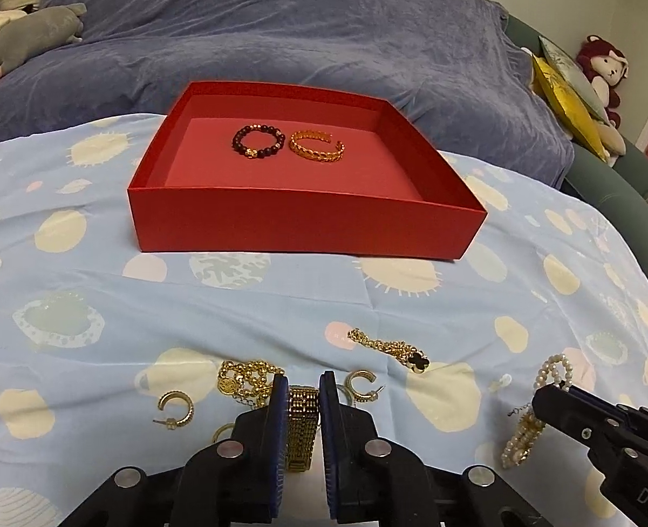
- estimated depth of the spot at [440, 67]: 98.3 cm.
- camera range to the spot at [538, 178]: 96.5 cm.
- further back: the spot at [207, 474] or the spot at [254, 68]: The spot at [254, 68].
